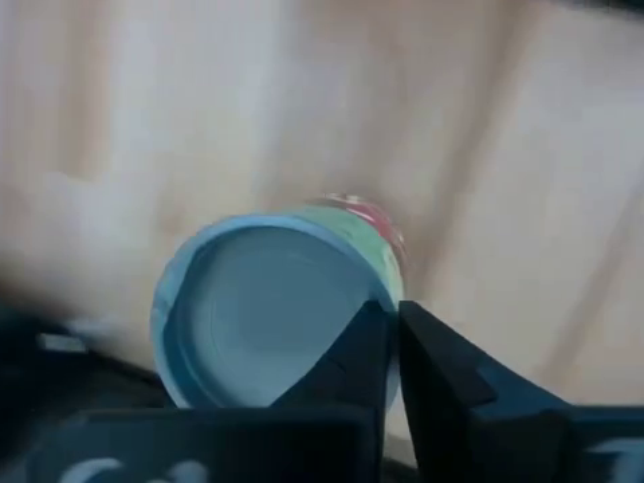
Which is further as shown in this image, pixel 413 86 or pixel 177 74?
pixel 177 74

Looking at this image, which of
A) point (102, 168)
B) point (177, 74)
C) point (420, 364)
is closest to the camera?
point (420, 364)

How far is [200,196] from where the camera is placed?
246mm

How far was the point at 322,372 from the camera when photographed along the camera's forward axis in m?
0.07

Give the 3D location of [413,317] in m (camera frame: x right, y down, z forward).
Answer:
(0.020, 0.017, 0.094)

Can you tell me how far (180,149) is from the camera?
243 mm

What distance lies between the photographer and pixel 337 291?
0.11 metres

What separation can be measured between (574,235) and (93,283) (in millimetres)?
274

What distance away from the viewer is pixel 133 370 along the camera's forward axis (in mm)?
274

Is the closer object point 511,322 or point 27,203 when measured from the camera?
point 511,322

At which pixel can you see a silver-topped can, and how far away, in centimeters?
(266,315), 12.1 centimeters

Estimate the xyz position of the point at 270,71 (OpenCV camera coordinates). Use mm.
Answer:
(-26, -86, 222)

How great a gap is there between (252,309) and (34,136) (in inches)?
8.79

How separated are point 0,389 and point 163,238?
118mm

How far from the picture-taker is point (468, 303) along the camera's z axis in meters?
0.22

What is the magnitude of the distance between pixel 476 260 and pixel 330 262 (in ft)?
0.41

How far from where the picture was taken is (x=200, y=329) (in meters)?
0.12

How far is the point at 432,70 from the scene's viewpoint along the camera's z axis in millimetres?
202
